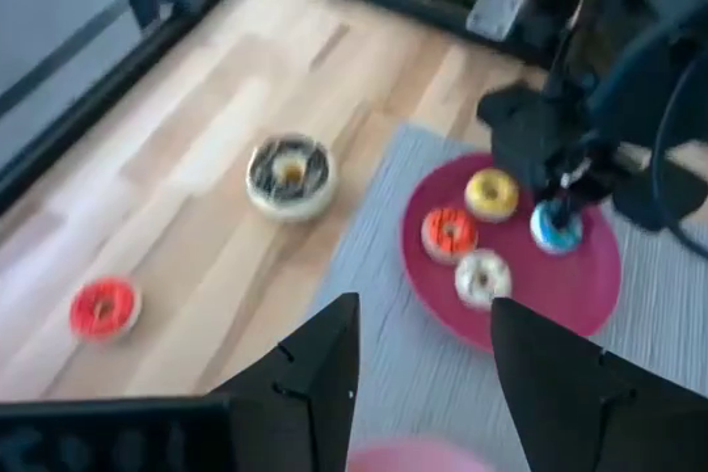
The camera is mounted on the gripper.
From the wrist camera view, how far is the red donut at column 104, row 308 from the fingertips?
325 mm
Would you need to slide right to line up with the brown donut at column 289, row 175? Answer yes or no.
no
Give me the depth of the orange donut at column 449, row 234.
378 mm
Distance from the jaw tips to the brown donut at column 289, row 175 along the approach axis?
282 mm
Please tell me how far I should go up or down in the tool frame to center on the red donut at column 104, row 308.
down 107 mm
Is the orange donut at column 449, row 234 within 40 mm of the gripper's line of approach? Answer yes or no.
no
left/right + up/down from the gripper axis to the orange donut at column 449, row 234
right 38 mm, then down 68 mm
